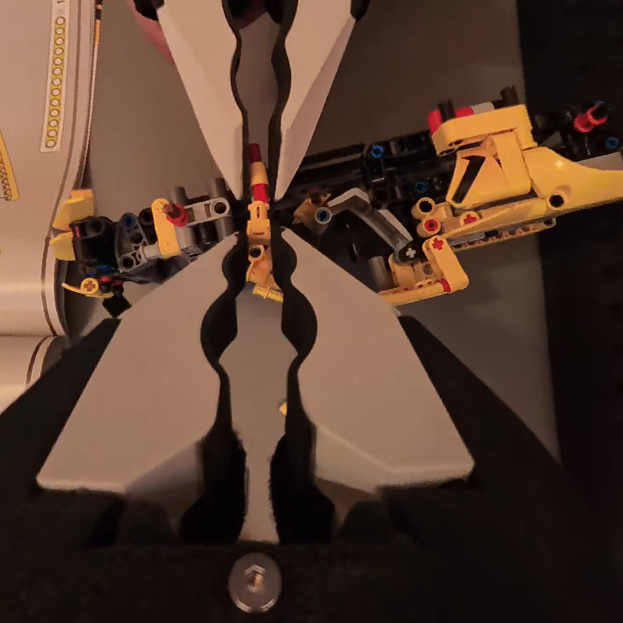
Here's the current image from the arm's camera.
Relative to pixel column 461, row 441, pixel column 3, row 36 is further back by 201 mm.
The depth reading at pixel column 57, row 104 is 271 mm.
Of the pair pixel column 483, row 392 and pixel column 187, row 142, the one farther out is pixel column 187, row 142.
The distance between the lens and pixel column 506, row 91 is 168 mm.
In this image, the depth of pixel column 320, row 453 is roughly 73 mm.
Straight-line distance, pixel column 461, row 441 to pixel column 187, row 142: 263 mm.
